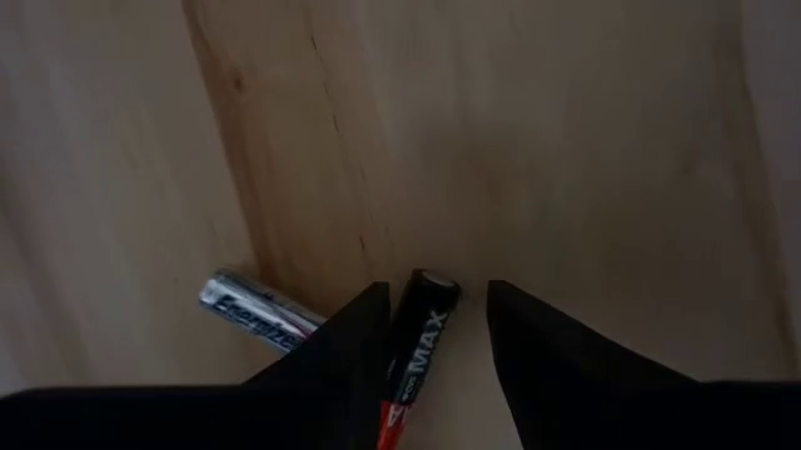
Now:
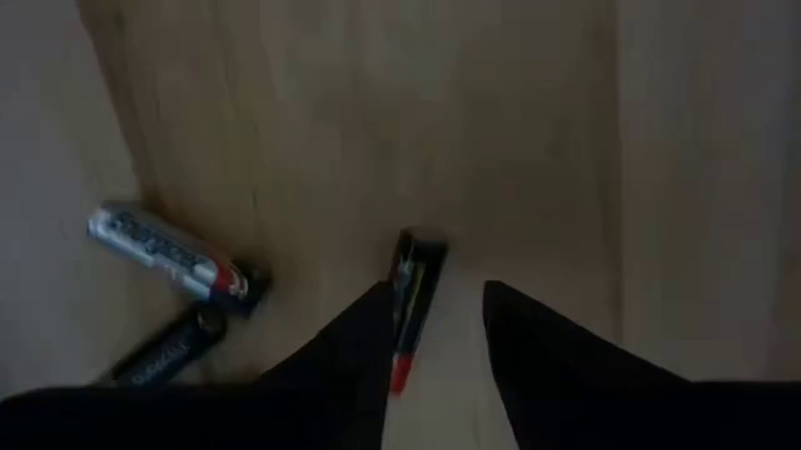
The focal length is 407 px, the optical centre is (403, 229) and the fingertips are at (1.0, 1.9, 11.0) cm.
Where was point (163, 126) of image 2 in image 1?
[276, 188]
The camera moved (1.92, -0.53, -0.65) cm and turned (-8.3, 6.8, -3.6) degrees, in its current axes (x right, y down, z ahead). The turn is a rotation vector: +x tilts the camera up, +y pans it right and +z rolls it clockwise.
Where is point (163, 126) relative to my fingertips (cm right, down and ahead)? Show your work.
In image 1: (276, 188)
Lens distortion: small
Without the rotation = (276, 188) rotated by (8.3, -6.8, 3.6) degrees = (221, 114)
Disparity in x = 221 − 163 = 58 px
Pixels from centre = 221 − 403 = -182 px
Depth = (focal length × move right − pixels from centre × move ahead) ÷ disparity = (407 × 1.92 − (-182) × (-0.65)) ÷ 58 = (781.44 − 118.3) ÷ 58 = 663.14 ÷ 58 = 11.4 cm
Right of the camera = (x − centre x) × depth ÷ focal length = (163 − 403) × 11.4 ÷ 407 = -6.7 cm
Down from the camera = (y − centre y) × depth ÷ focal length = (126 − 229) × 11.4 ÷ 407 = -2.9 cm
Offset = (right, down, depth) − fingertips = (-6.7, -2.9, 11.4) − (1.0, 1.9, 11.0) = (-7.7, -4.8, 0.4) cm
Would the fingertips close on that exact spot? no
